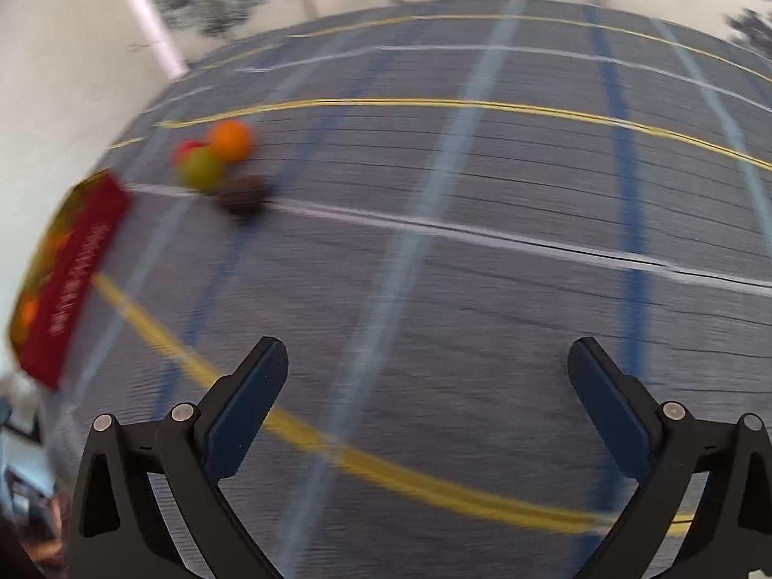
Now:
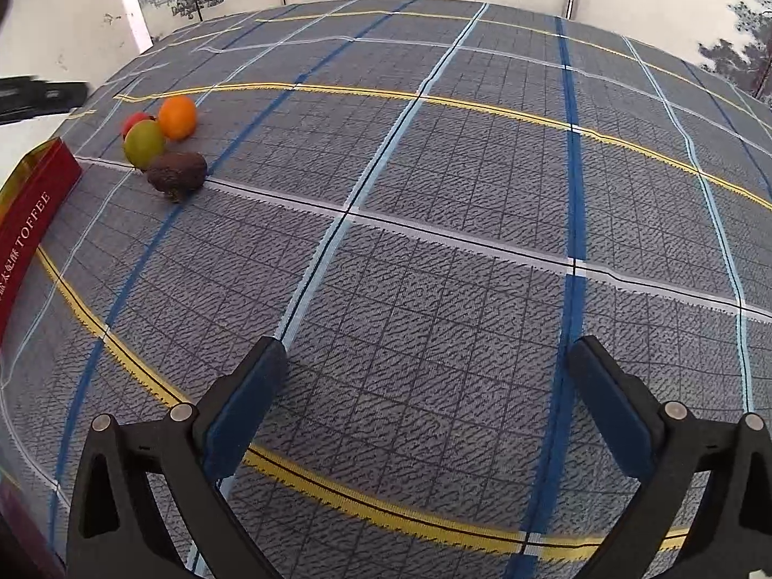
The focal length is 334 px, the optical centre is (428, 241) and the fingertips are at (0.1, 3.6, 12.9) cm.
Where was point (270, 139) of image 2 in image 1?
[327, 156]
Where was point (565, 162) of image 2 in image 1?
[614, 158]
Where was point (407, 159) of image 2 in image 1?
[465, 166]
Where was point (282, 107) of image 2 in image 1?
[334, 123]
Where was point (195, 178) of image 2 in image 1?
[257, 201]
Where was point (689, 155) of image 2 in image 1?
[732, 139]
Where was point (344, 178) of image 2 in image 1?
[407, 190]
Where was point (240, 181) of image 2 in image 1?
[303, 200]
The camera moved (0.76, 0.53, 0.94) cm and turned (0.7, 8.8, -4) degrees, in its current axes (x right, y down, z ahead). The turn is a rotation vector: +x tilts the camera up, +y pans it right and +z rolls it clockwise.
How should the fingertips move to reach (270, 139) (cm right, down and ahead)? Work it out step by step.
Same point in image 1: (327, 156)
Lens distortion: too large to triangulate
Estimated depth ≈ 18.8 cm
Right of the camera ≈ -10.0 cm
Down from the camera ≈ -6.5 cm
Offset = (right, down, depth) - fingertips = (-10.0, -6.5, 18.8) - (0.1, 3.6, 12.9) = (-10.1, -10.1, 5.9) cm
If I closed now, would that point be between the fingertips? no
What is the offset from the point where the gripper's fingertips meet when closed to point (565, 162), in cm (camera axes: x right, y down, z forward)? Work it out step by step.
Same point in image 1: (614, 158)
Lens distortion: too large to triangulate
Estimated depth ≈ 17.2 cm
Right of the camera ≈ 7.6 cm
Down from the camera ≈ -4.4 cm
Offset = (right, down, depth) - fingertips = (7.6, -4.4, 17.2) - (0.1, 3.6, 12.9) = (7.5, -8.0, 4.3) cm
If I closed now, would that point be between the fingertips? no
